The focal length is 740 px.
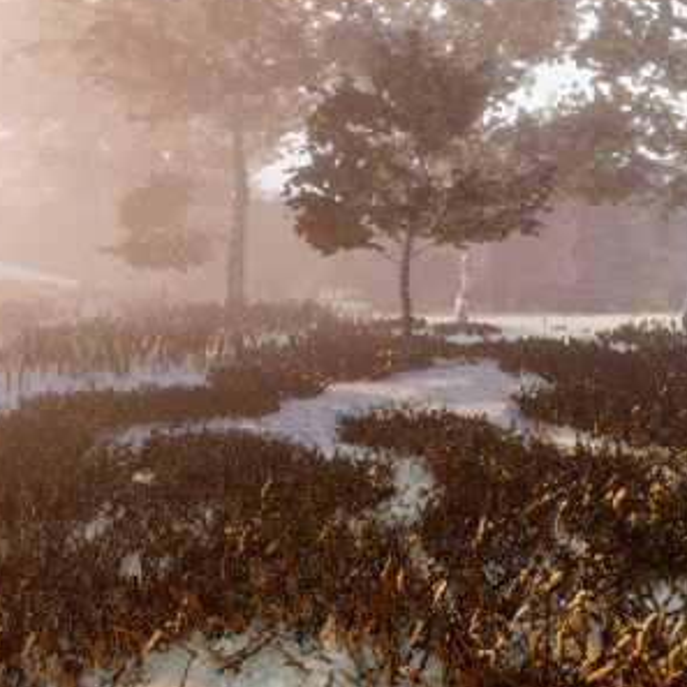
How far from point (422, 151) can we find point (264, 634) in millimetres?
14798

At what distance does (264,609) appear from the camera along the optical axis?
6.40m

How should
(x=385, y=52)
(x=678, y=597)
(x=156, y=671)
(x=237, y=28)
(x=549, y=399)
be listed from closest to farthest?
1. (x=156, y=671)
2. (x=678, y=597)
3. (x=549, y=399)
4. (x=385, y=52)
5. (x=237, y=28)

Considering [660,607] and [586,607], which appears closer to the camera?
[586,607]

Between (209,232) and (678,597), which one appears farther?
(209,232)

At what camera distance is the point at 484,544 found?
7.64 m

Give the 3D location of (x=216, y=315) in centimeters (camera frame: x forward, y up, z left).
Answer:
(3192, 132, 551)

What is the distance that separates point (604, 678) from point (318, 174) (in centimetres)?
1606

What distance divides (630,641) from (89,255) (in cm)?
5371

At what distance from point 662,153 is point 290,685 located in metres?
31.2

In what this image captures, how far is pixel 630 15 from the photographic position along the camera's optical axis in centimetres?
3189

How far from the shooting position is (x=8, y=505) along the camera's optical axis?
29.7ft

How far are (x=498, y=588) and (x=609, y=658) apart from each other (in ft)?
4.85

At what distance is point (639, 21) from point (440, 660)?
110ft

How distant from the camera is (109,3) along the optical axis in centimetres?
3044

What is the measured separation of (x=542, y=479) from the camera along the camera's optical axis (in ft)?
30.6

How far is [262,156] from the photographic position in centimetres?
6294

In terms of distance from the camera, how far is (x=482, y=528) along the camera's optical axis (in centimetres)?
750

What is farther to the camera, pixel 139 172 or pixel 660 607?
pixel 139 172

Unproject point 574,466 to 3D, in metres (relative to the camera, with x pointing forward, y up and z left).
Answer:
(10.28, -1.63, -3.16)

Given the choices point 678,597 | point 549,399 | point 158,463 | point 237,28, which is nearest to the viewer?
point 678,597

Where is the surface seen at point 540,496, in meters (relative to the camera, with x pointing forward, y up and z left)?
(8.98, -1.78, -2.34)

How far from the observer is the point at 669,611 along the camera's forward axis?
21.7ft
